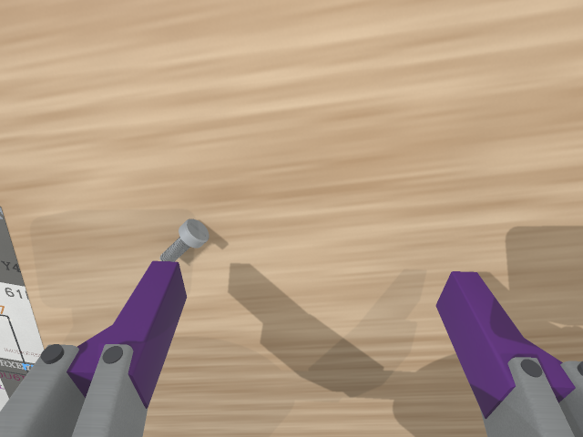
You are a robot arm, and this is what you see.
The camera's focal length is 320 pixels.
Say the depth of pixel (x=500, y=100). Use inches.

4.1 inches.

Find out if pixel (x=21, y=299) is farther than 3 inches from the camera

Yes.

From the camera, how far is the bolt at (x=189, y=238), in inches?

4.8 inches.

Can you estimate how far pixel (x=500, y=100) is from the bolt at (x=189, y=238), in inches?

4.6 inches.

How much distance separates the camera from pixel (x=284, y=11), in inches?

3.8 inches.

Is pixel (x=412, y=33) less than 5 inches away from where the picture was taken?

Yes.

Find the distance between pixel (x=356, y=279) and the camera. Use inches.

5.6 inches.

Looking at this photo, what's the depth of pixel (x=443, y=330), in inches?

6.0 inches.

